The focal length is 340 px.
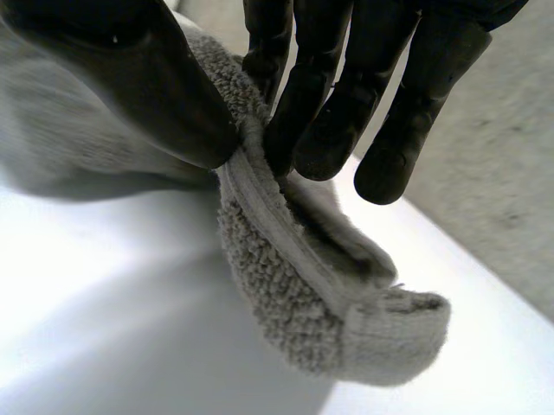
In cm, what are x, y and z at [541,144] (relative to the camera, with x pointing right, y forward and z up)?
(34.1, 43.1, 7.6)

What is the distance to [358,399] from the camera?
0.209 meters

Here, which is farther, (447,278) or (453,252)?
(453,252)

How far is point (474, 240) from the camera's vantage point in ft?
1.621

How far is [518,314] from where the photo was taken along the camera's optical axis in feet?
1.399

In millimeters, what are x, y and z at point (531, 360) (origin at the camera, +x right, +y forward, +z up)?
(270, 354, -163)

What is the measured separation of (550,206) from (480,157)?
103 millimetres

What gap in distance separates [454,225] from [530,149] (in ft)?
0.457

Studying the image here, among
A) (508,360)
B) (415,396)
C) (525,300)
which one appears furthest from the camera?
(525,300)

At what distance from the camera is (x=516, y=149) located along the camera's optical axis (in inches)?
17.60

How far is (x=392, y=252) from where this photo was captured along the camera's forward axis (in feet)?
1.253

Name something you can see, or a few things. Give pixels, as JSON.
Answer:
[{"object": "hem", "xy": [277, 215]}]

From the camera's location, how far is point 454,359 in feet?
0.951

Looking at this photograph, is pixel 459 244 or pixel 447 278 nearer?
pixel 447 278

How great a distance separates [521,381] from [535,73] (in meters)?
0.360

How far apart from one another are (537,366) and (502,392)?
101 mm

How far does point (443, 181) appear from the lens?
1.663 feet

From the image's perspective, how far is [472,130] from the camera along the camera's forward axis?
1.554 feet
